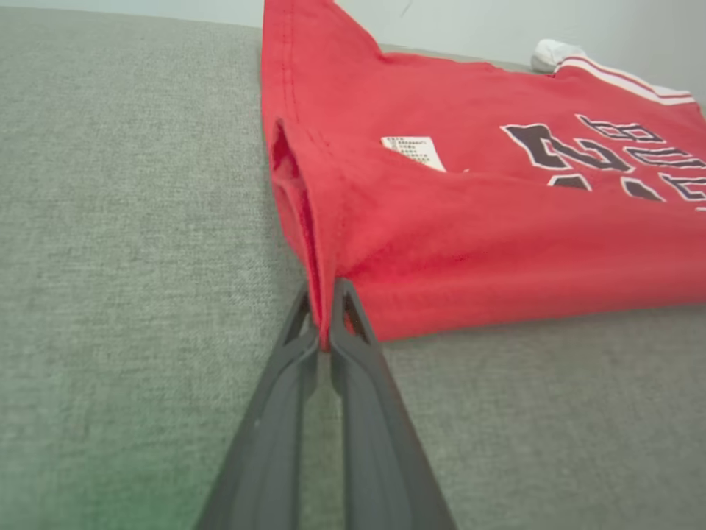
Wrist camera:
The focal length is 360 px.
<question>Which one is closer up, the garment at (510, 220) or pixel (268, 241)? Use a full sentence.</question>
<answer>Comparing how far the garment at (510, 220) and pixel (268, 241) are from the camera, the nearer is pixel (268, 241).</answer>
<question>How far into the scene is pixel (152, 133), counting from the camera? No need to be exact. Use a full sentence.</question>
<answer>From where the picture was taken, pixel (152, 133) is about 6 inches away.</answer>
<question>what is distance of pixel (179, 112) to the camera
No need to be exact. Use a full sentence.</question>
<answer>Pixel (179, 112) lies at roughly 7 inches from the camera.</answer>
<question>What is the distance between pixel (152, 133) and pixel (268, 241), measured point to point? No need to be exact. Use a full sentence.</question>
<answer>The distance from pixel (152, 133) to pixel (268, 241) is 3 inches.</answer>
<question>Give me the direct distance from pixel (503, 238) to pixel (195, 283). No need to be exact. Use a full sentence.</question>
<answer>Taking depth into account, pixel (503, 238) and pixel (195, 283) are 5 inches apart.</answer>
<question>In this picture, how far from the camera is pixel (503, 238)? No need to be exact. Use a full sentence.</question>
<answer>In camera coordinates, pixel (503, 238) has a depth of 6 inches.</answer>
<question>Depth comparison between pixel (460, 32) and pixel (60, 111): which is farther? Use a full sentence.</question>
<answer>Between pixel (460, 32) and pixel (60, 111), the object deeper in the scene is pixel (460, 32).</answer>
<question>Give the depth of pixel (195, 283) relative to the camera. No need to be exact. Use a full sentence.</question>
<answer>Relative to the camera, pixel (195, 283) sits at a depth of 5 inches.</answer>
